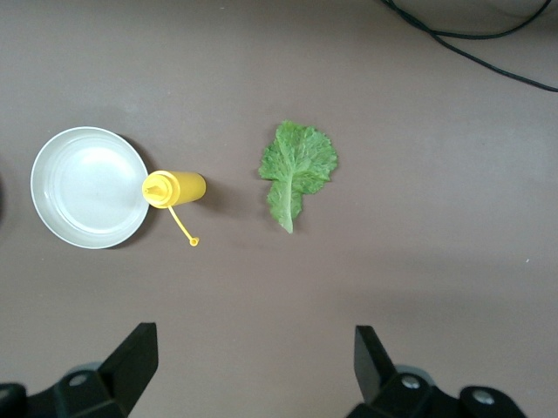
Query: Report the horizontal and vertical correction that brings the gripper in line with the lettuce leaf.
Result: Move 0.039 m right and 0.079 m up.
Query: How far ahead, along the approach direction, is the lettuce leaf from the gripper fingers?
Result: 0.379 m.
